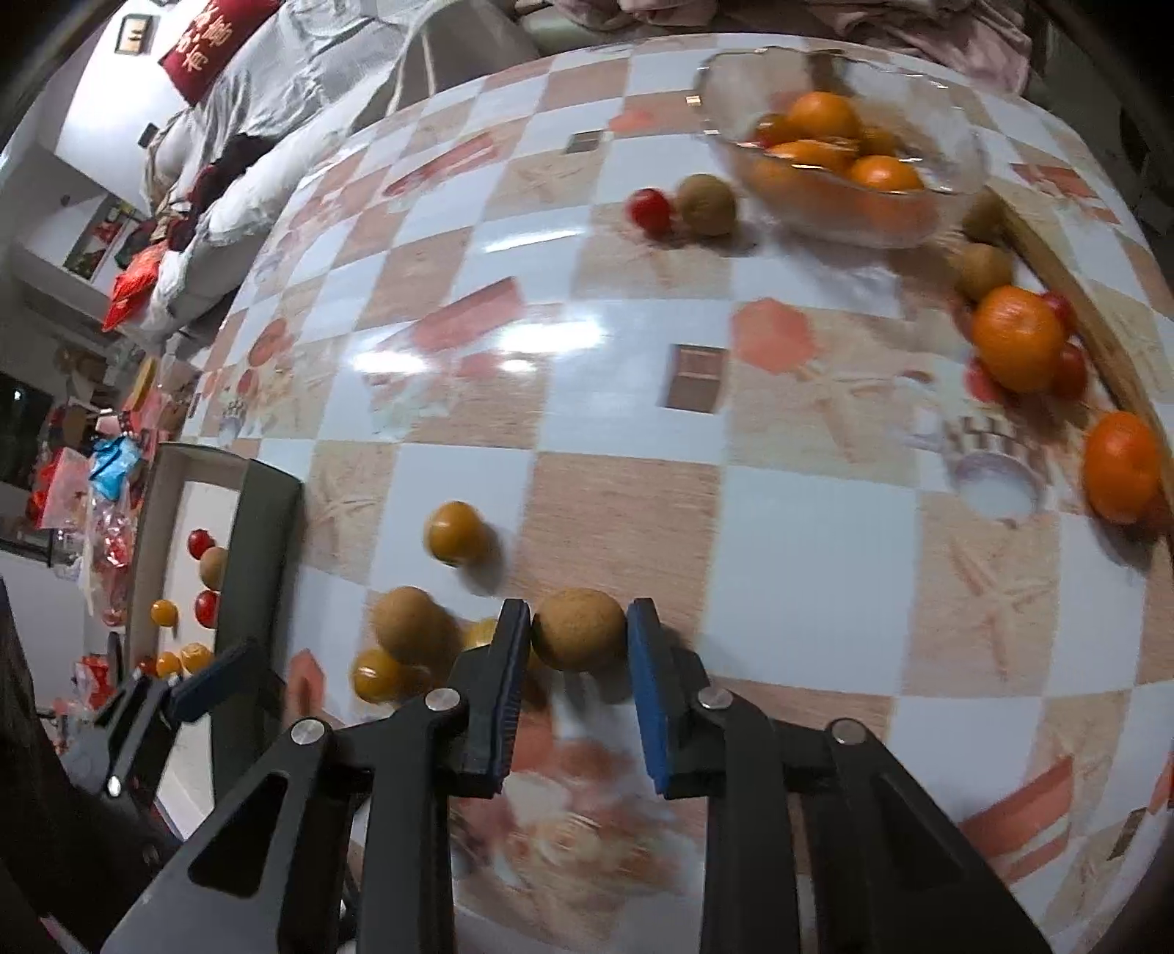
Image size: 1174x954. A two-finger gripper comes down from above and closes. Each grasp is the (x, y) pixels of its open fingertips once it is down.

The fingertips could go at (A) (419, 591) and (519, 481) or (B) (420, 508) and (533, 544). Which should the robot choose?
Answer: B

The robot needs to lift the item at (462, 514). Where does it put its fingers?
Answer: [[441, 494], [495, 589]]

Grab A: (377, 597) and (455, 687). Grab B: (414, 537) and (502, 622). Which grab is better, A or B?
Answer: A

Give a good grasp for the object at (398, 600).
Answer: [[365, 594], [464, 710]]

